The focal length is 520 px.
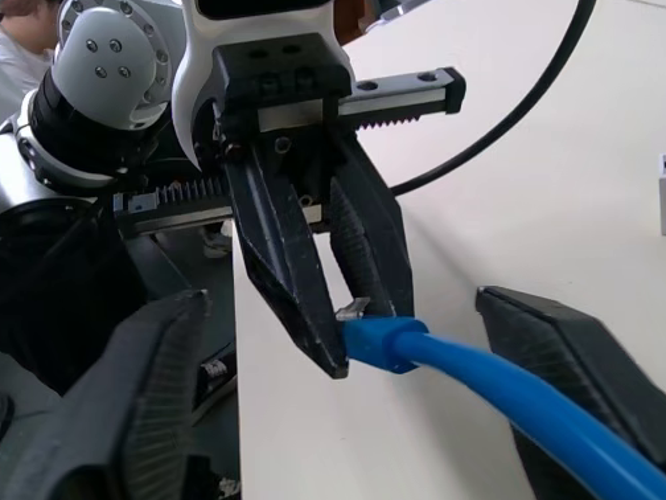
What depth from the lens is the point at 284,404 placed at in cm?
27.6

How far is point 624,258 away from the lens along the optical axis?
0.264 metres

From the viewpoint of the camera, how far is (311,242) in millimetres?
121

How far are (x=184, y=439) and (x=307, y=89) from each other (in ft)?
0.337

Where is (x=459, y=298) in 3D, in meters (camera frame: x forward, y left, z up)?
(0.285, -0.067, -0.026)

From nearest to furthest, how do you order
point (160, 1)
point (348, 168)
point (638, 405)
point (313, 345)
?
1. point (638, 405)
2. point (313, 345)
3. point (348, 168)
4. point (160, 1)

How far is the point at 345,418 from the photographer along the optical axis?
25.4cm

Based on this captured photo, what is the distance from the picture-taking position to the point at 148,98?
0.234 m

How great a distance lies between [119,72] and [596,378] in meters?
0.219

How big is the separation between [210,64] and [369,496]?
0.591ft

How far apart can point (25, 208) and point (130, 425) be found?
0.264 metres

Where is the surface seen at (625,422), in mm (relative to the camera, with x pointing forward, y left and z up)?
(64, -35, -21)

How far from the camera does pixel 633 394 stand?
0.222 ft

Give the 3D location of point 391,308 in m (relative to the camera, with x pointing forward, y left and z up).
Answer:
(0.119, -0.013, -0.013)

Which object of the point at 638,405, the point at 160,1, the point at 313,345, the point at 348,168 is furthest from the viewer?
the point at 160,1

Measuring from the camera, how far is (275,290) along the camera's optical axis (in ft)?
0.387

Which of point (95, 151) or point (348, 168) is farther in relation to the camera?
point (95, 151)

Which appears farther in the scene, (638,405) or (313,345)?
(313,345)

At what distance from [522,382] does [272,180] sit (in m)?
0.089

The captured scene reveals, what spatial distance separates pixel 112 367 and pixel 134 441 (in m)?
0.012

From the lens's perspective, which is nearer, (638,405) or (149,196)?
(638,405)

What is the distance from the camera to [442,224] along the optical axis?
334 millimetres

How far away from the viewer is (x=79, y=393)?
0.064 metres
